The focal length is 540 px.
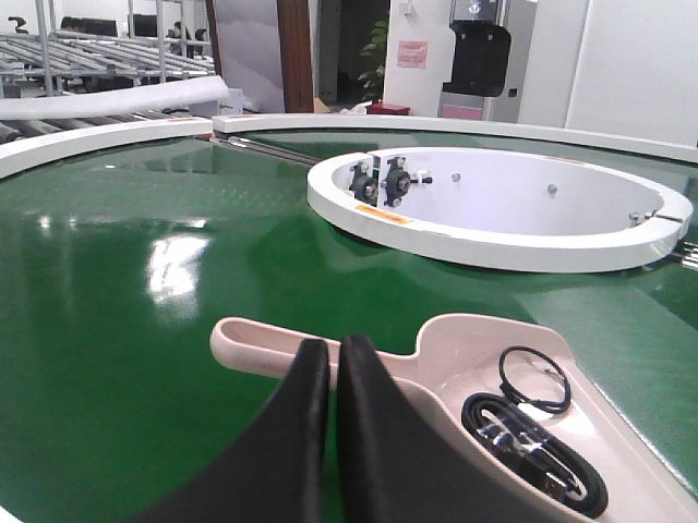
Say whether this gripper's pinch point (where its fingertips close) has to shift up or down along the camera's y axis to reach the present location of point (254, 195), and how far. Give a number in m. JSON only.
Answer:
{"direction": "up", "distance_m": 0.099}

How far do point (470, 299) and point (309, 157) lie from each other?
731 mm

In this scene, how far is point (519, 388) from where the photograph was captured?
0.410m

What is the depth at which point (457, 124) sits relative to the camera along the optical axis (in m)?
1.677

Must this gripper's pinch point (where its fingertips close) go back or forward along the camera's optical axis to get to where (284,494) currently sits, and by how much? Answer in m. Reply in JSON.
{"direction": "back", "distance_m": 0.049}

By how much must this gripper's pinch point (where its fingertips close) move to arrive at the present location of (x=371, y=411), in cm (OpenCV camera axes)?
(0.7, 0.3, -1.7)

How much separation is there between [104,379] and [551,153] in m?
1.335

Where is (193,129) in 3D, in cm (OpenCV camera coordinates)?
(-34.3, -26.9, 133.0)

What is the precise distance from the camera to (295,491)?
3.44 inches

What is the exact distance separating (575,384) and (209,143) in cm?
104.4

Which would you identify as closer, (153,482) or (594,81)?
(153,482)

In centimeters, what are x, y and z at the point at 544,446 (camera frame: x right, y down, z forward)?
(12.6, 12.4, 32.1)

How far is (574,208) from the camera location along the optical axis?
3.522 ft

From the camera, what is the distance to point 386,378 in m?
0.102

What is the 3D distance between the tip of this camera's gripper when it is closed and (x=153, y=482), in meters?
0.245

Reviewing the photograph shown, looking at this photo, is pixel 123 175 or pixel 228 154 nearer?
pixel 123 175

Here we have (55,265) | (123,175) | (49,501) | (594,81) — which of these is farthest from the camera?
(594,81)

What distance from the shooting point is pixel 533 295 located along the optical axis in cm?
57.3

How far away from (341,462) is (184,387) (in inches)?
12.46

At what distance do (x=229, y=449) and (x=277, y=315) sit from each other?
429 mm

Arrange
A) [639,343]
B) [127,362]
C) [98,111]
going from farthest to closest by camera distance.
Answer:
[98,111], [639,343], [127,362]

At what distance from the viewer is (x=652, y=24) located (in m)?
3.072

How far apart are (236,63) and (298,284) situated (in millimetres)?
1764

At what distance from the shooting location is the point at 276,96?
202.9cm

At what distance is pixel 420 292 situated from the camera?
56.7 cm

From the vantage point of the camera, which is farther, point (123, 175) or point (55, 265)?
point (123, 175)

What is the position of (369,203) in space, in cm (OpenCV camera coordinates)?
(6.9, -6.7, 102.7)
